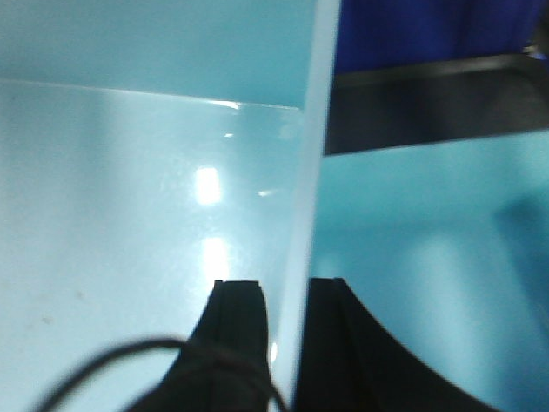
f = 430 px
Prompt: Is the dark ledge seen at 432,102 further back in the scene than the light-blue bin seen at 129,188?
(A) No
(B) Yes
Response: B

Prompt: What's the straight distance from the dark ledge seen at 432,102 over to the light-blue bin seen at 129,188?
(A) 198 mm
(B) 370 mm
(C) 106 mm
(D) 690 mm
Response: B

Prompt: I want to know how far the spot at pixel 483,234 is from the camera.
(A) 194 mm
(B) 1122 mm
(C) 625 mm
(D) 348 mm
Response: D

Prompt: What's the z-distance of the spot at pixel 277,271 from the camera?
(A) 182 mm
(B) 357 mm
Response: A

Prompt: Which has the larger distance to the camera, the spot at pixel 311,63 or the spot at pixel 365,271?
(A) the spot at pixel 365,271
(B) the spot at pixel 311,63
Response: A

Prompt: Could you check which is nearer to the camera, the spot at pixel 216,289 or the spot at pixel 244,242?
(A) the spot at pixel 244,242
(B) the spot at pixel 216,289
Response: B

Prompt: Let me know whether the spot at pixel 267,285 is farther from the camera than 70 mm.
(A) Yes
(B) No
Response: A

Prompt: Please determine how far apart the spot at pixel 244,242 and the spot at pixel 216,289 are.
(A) 84 mm
(B) 181 mm
(C) 58 mm
(D) 124 mm
Response: A

